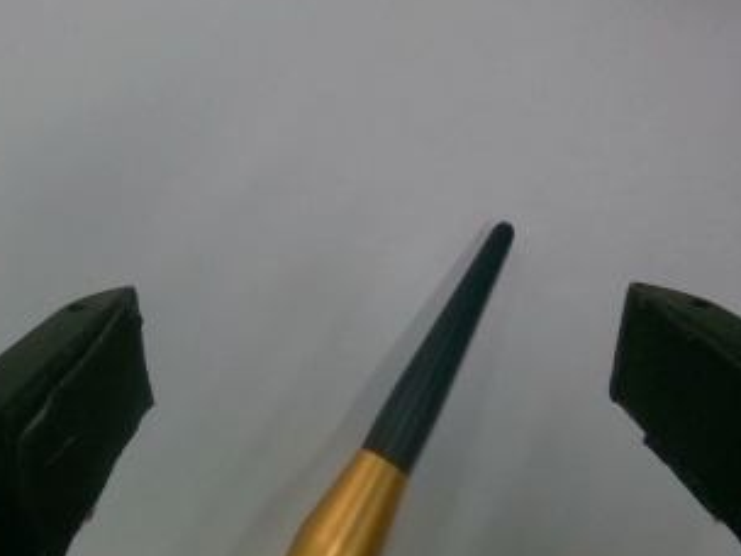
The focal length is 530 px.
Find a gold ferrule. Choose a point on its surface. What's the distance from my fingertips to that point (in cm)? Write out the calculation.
Where the fingertips would meet: pixel (372, 308), depth ≈ 11.4 cm
Gold ferrule: pixel (342, 535), depth ≈ 14.5 cm
Ahead = object depth - fingertip depth = 14.5 - 11.4 = 3.1 cm
Right of the fingertips ≈ -0.5 cm
Down from the fingertips ≈ 6.4 cm
Distance = √(ahead² + right² + down²) = √(3.1² + (-0.5)² + 6.4²) = 7.1 cm
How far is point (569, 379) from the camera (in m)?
0.19
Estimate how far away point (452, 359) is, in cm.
17.9
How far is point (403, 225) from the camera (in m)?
0.21
